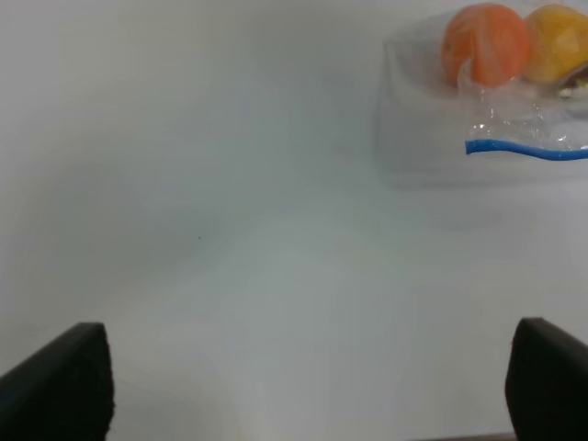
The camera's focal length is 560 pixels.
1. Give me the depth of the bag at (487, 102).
Roughly 0.548 m from the viewpoint.
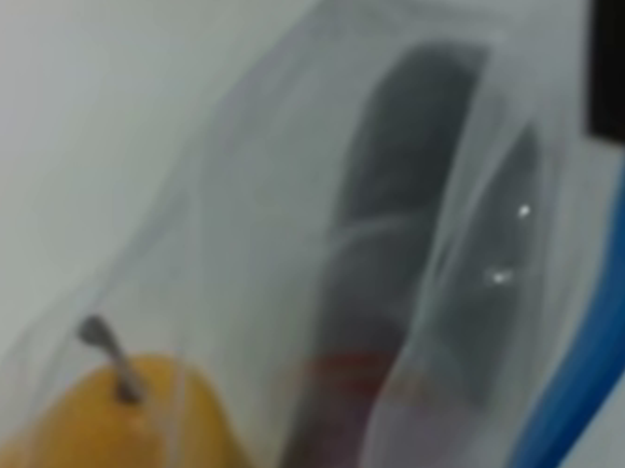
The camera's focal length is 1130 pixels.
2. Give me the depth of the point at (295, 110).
Roughly 0.361 m from the viewpoint.
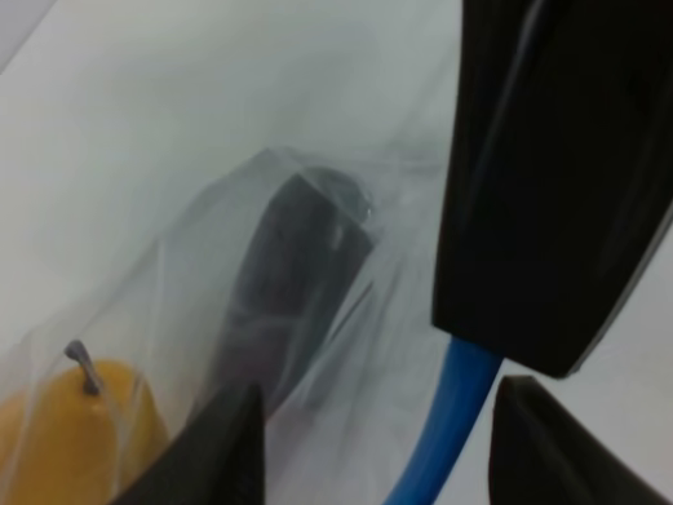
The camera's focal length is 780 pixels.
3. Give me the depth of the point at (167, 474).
Roughly 0.093 m from the viewpoint.
